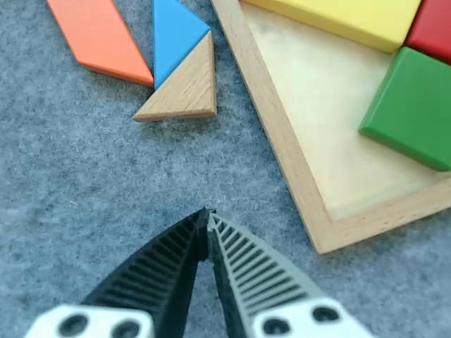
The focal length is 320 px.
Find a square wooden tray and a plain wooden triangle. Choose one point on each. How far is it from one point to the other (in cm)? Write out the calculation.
Square wooden tray: at (312, 80), depth ≈ 12.9 cm
Plain wooden triangle: at (187, 94), depth ≈ 12.7 cm
Gap across the image ≈ 5.1 cm
Depth gap = 12.9 - 12.7 = 0.2 cm
Distance = sqrt(gap across the image^2 + depth gap^2) = sqrt(5.1^2 + 0.2^2) = 5.1 cm
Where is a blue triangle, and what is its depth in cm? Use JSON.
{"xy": [179, 29], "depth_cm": 13.0}
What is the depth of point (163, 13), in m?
0.13
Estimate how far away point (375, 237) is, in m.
0.12
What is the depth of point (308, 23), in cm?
12.9
